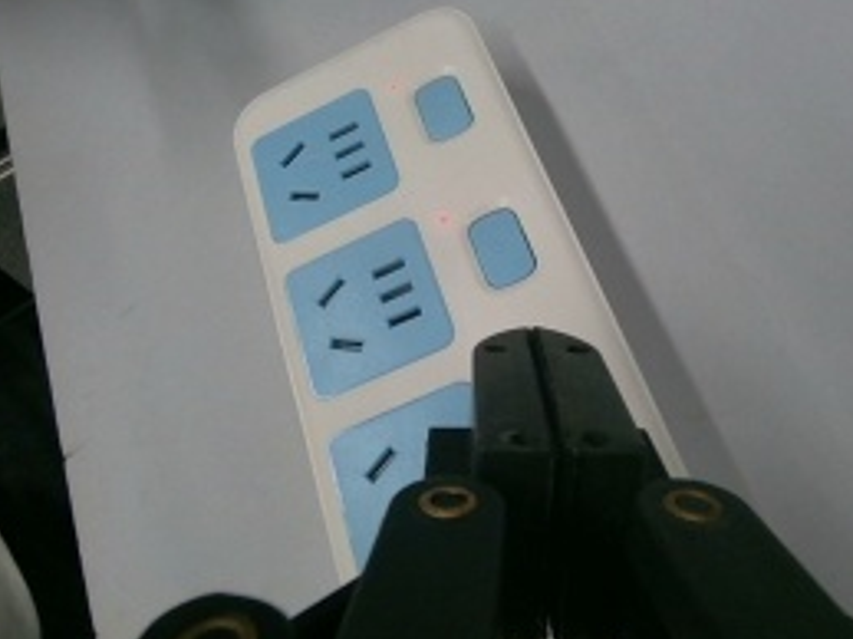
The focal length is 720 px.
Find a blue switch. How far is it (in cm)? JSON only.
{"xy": [498, 242], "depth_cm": 15.6}
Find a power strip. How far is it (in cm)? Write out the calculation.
Location: (419, 251)
Edges: (278, 327), (574, 237)
Span in the image = sqrt((574 - 278)**2 + (327 - 237)**2) = 309 px
True span ~ 7.0 cm
Depth = focal length * true span / span in the image = 720 * 7.0 / 309 = 16.3 cm
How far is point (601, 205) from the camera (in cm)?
18.5
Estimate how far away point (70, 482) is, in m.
0.203
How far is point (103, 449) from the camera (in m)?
0.204
